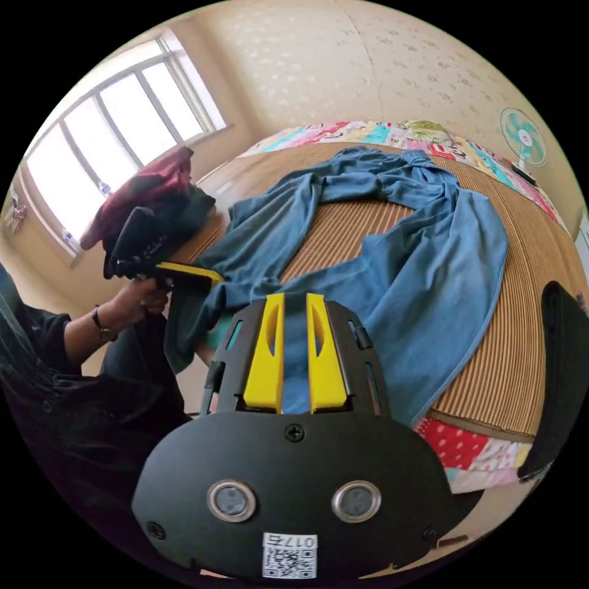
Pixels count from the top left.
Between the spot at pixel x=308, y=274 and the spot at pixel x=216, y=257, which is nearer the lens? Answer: spot at pixel x=308, y=274
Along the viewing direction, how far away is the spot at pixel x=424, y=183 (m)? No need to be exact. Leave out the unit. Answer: 0.32
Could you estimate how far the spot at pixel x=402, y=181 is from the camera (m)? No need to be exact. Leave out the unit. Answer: 0.35
